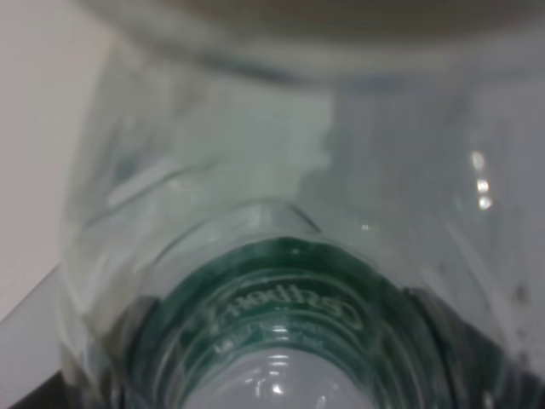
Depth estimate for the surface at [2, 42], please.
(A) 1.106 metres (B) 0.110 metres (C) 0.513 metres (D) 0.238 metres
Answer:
D
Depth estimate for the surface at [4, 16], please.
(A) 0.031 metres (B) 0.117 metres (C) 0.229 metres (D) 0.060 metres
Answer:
C
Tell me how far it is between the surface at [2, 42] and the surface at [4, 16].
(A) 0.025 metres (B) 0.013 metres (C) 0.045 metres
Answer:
B
